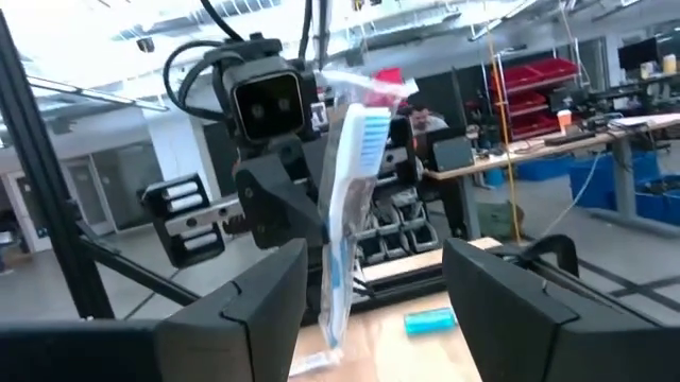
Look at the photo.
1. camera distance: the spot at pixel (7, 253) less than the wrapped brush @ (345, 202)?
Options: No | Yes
No
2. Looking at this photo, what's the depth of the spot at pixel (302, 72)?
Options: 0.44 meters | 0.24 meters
0.24 meters
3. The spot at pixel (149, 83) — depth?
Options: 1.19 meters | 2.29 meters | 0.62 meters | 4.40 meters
4.40 meters
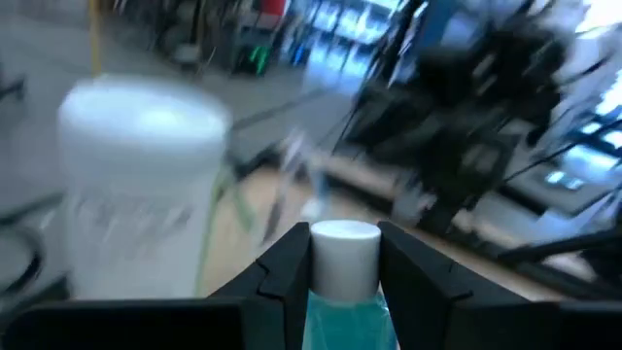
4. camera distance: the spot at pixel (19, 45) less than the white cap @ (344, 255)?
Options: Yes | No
No
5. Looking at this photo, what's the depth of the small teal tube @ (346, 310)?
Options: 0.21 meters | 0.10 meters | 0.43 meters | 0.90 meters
0.10 meters
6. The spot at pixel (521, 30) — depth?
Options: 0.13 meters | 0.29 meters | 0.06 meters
0.29 meters
